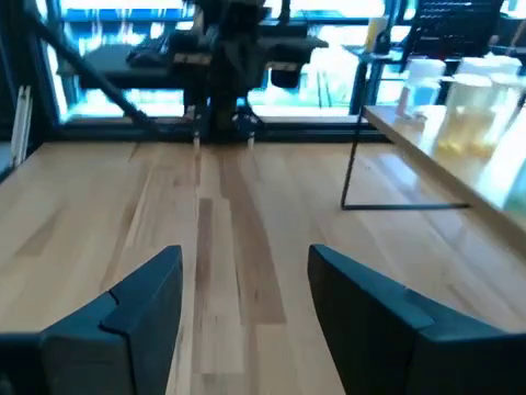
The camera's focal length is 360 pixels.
Prompt: Figure out the three-component gripper-frame offset to the white cap seen at (423, 67).
Response: 0.199 m right; 0.054 m up; 0.288 m forward

